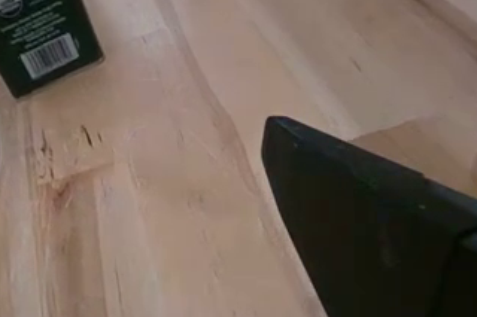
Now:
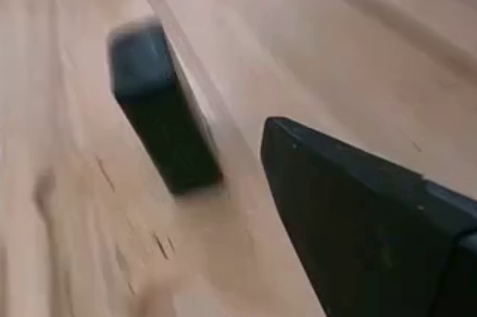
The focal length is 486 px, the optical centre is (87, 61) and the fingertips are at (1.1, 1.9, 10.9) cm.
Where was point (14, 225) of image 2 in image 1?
out of view
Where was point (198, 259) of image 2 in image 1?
[124, 150]
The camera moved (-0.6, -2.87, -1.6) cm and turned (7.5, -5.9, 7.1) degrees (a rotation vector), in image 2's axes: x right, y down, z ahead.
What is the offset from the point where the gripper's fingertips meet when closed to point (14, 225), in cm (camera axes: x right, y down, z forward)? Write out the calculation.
Match in image 1: out of view, so can't triangulate
Depth by eye ≈ 31.3 cm
Right of the camera = (x − centre x) × depth / focal length = (14 − 87) × 31.3 / 486 = -4.7 cm
Down from the camera = (y − centre y) × depth / focal length = (225 − 61) × 31.3 / 486 = 10.6 cm
From the fingertips = (right, down, depth) − fingertips = (-4.7, 10.6, 31.3) − (1.1, 1.9, 10.9) = (-5.8, 8.7, 20.4) cm
Between the fingers? no
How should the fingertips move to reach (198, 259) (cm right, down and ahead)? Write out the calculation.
Match in image 1: (124, 150)
Lens distortion: small
Without the rotation = (124, 150) rotated by (-7.5, 5.9, -7.1) degrees = (192, 211)
Disparity in y = 211 − 259 = -48 px
Pixels from centre = 211 − 61 = 150 px
Depth = (focal length × move down − pixels from centre × move ahead) / disparity = (486 × (-2.87) − 150 × (-1.6)) / (-48) = (-1394.82 − (-240)) / (-48) = -1154.82 / (-48) = 24.1 cm
Right of the camera = (x − centre x) × depth / focal length = (198 − 87) × 24.1 / 486 = 5.5 cm
Down from the camera = (y − centre y) × depth / focal length = (259 − 61) × 24.1 / 486 = 9.8 cm
From the fingertips = (right, down, depth) − fingertips = (5.5, 9.8, 24.1) − (1.1, 1.9, 10.9) = (4.4, 7.9, 13.2) cm
Between the fingers? no
